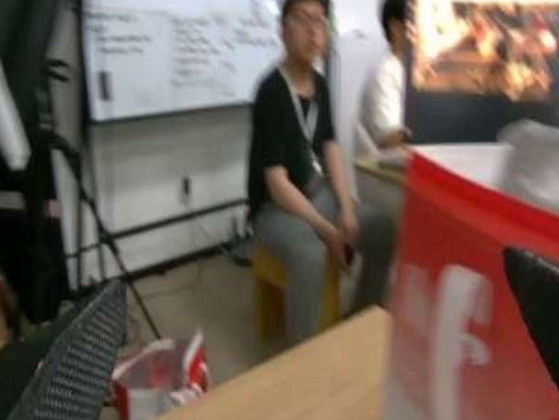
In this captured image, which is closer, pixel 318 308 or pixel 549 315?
pixel 549 315

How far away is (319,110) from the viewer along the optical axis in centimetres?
185.6

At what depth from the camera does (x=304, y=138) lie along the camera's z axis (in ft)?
5.84

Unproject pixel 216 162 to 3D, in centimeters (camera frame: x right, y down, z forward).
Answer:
(-40.0, -22.0, 292.1)

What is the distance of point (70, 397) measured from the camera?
90 mm

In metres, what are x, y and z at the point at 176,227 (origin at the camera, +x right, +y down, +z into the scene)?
(-0.639, 0.085, 2.825)

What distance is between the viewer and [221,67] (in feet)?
8.25

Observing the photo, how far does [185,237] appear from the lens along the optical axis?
9.425 feet

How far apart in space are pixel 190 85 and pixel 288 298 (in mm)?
1192

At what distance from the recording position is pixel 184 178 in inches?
110.86

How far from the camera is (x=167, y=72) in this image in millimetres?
2358

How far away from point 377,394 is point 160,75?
2.01 m

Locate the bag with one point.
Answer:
[481,404]

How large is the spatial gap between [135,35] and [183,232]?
984mm

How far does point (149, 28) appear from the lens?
2257mm

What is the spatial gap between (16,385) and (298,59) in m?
1.75
